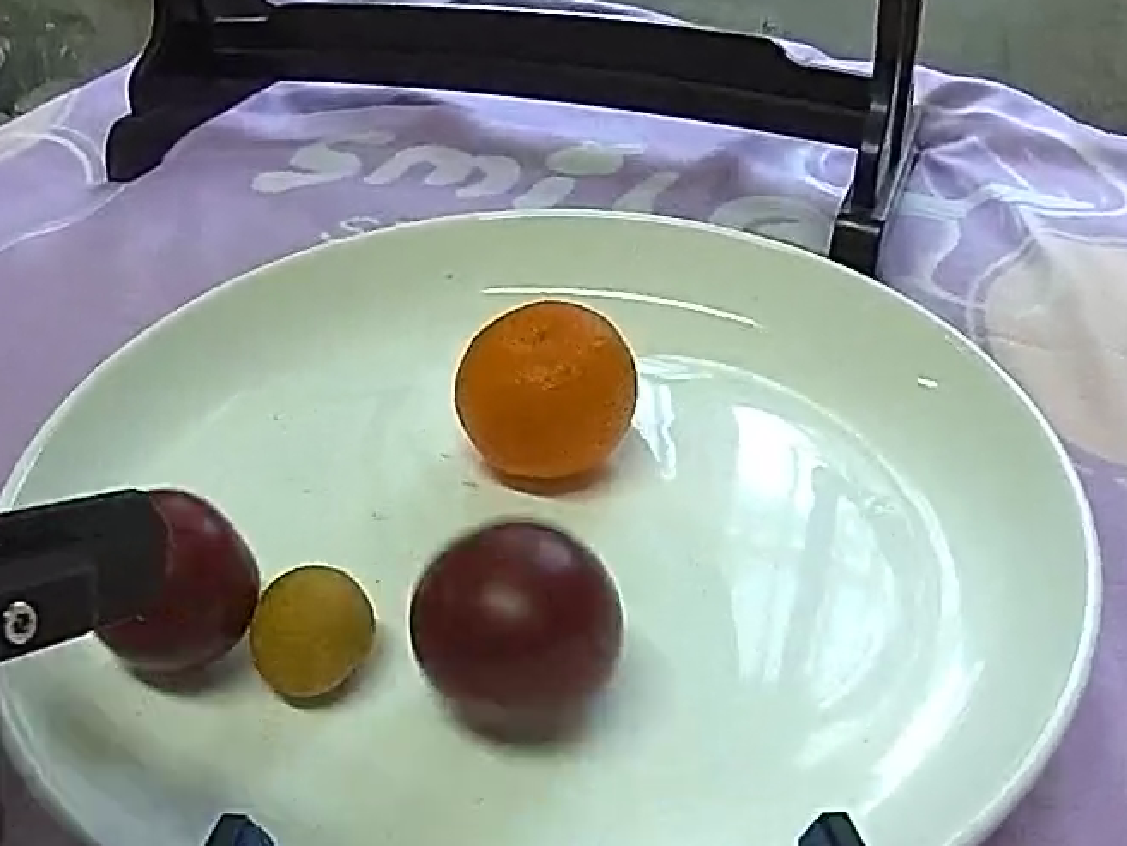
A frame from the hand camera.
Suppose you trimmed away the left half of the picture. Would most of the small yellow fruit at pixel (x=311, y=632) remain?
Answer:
No
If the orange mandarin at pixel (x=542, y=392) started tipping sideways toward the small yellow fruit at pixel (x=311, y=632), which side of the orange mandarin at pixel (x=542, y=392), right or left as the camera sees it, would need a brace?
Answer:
Left
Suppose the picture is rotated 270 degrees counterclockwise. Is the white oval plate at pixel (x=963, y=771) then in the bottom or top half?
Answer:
Bottom
